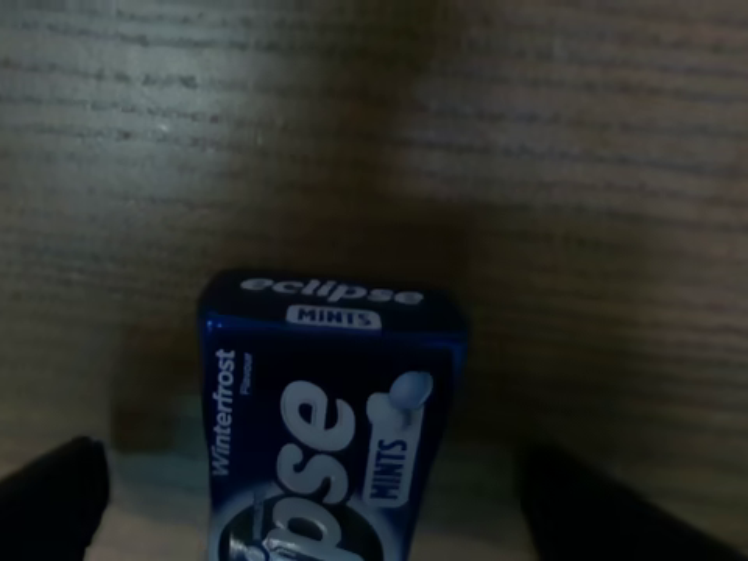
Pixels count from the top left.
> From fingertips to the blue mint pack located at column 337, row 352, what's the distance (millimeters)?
around 39 mm
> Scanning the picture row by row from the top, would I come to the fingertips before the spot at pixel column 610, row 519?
yes
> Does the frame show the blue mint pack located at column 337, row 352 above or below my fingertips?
above
